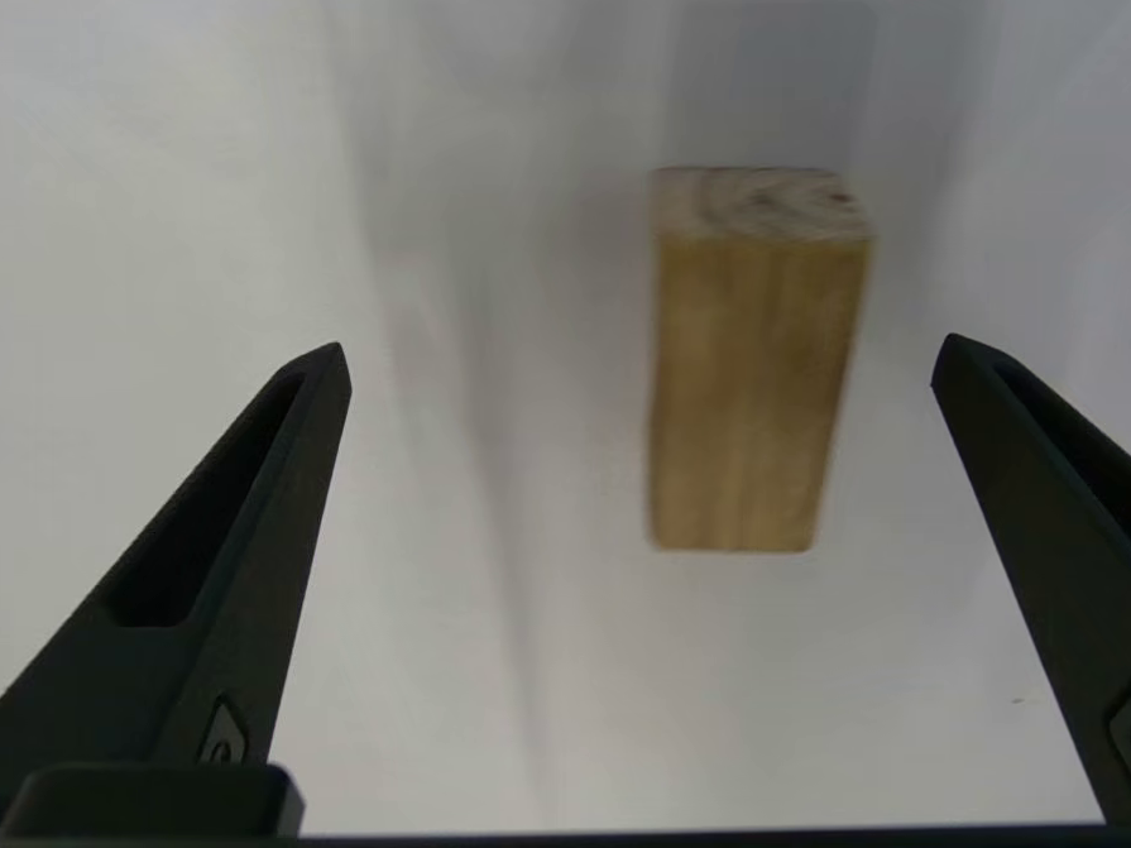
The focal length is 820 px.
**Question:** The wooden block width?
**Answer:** Looks like 3 cm.

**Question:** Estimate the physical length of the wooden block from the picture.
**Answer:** 6 cm, roughly.

